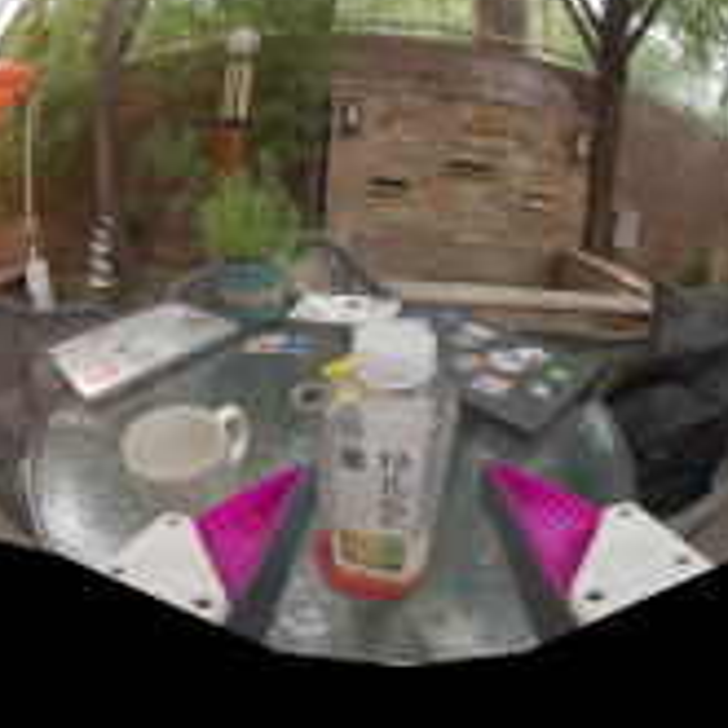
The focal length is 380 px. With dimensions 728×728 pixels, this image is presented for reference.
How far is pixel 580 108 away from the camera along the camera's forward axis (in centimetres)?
268.6

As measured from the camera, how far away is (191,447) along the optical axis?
307 millimetres

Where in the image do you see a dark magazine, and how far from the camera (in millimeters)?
(527, 381), 483 millimeters

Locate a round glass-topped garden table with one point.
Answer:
(108, 487)

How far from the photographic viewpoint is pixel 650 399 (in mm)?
507

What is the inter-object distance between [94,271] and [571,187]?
4193 millimetres

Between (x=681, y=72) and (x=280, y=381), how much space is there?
5.42 metres

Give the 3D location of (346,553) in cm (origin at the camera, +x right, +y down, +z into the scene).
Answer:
(-1.4, 12.1, 22.4)

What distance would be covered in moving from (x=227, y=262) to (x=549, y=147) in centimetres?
340.9

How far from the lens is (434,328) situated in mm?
641

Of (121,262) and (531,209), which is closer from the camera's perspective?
(121,262)

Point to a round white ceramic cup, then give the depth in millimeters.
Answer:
(183, 447), 305 millimeters

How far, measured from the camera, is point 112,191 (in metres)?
2.39

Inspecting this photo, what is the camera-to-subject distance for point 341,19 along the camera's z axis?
2.43 m

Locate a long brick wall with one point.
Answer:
(461,156)

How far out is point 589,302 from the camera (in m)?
1.84

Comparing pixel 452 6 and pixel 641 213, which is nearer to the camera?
pixel 452 6

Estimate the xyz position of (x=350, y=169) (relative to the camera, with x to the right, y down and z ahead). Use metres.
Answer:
(-0.144, -1.654, 3.020)

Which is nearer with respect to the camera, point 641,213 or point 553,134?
point 553,134

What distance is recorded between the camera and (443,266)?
133.18 inches

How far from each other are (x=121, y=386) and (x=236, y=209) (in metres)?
0.36
